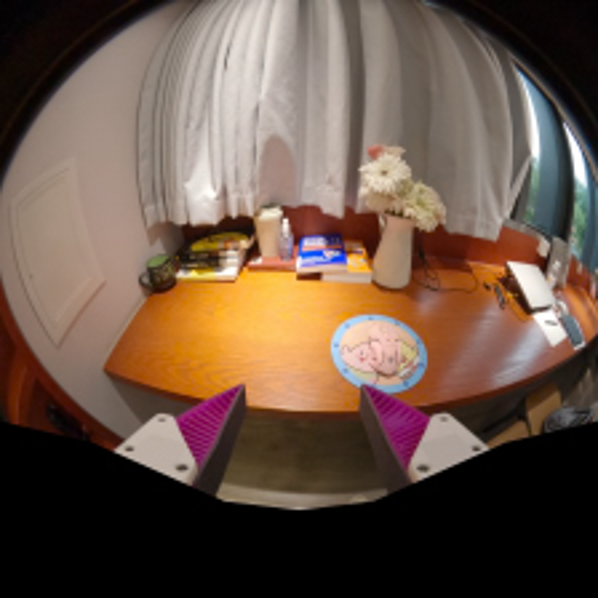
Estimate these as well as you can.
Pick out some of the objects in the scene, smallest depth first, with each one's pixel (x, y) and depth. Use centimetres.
- white flower: [383, 174]; 45.1 cm
- white flower: [420, 204]; 46.2 cm
- round blue placemat: [383, 353]; 46.6 cm
- white flower: [380, 204]; 50.8 cm
- white flower vase: [393, 252]; 59.9 cm
- dark green mug: [161, 273]; 61.7 cm
- beige cup: [268, 222]; 66.3 cm
- clear plastic bottle: [286, 236]; 67.5 cm
- blue book: [316, 252]; 71.1 cm
- black cable: [431, 273]; 71.2 cm

